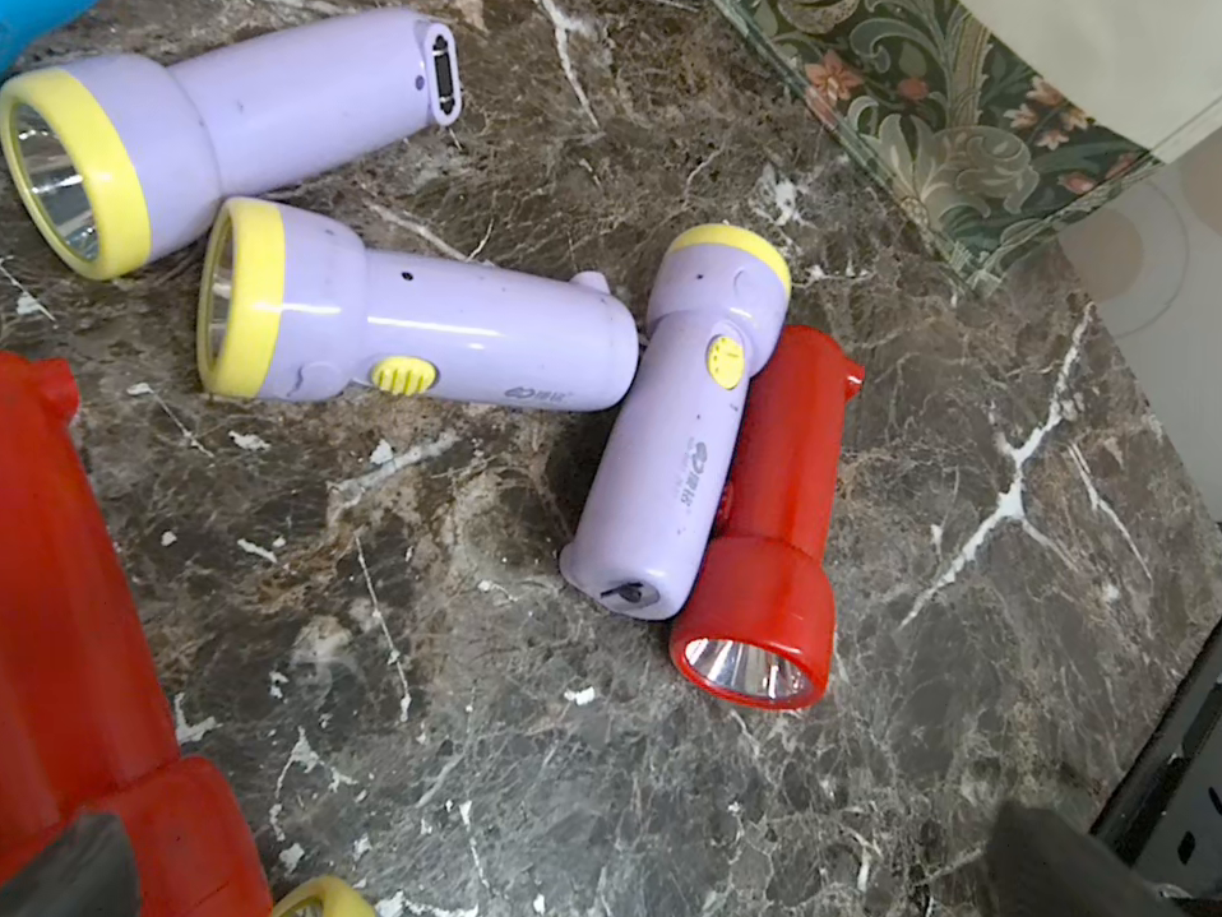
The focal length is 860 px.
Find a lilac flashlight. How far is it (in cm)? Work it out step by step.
Location: (717, 304)
Endpoints: (626, 402), (734, 439)
Size in the image = √((734 - 626)² + (439 - 402)²) = 114 px
Physical size ≈ 3.3 cm
Distance from the camera = focal length · physical size / size in the image = 860 · 3.3 / 114 = 24.9 cm
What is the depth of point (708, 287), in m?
0.27
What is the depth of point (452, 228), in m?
0.28
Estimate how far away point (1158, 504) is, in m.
0.44
